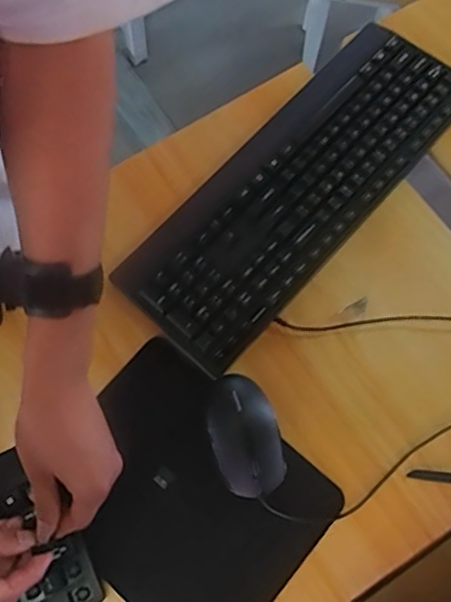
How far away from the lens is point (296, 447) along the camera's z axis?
56.4 cm

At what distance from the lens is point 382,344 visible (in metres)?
0.59

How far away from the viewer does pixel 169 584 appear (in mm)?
516

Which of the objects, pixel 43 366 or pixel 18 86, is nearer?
pixel 18 86

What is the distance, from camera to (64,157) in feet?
1.17

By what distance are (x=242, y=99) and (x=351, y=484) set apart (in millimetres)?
430

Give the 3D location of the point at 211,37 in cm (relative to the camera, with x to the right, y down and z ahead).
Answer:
(-4.2, -75.5, 170.0)

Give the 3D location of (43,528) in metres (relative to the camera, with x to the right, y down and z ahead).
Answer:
(-0.136, 0.169, 0.434)

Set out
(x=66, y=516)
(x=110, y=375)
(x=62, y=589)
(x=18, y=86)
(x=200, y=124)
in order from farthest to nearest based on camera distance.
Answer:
(x=200, y=124)
(x=110, y=375)
(x=62, y=589)
(x=66, y=516)
(x=18, y=86)

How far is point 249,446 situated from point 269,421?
0.03 meters

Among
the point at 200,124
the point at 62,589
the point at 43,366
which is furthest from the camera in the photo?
the point at 200,124

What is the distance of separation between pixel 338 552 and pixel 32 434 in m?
0.29

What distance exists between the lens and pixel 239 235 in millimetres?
602

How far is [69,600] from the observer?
1.634 ft

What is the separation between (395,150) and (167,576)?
473 mm

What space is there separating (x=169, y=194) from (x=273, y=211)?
115mm

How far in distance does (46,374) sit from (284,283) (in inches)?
10.50

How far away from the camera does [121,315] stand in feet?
1.95

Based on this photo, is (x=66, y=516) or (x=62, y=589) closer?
(x=66, y=516)

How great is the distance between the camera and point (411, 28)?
2.533 ft

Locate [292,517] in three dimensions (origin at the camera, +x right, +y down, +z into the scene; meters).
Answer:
(0.059, 0.193, 0.536)

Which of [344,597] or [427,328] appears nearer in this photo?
[344,597]

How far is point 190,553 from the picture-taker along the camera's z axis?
524 mm
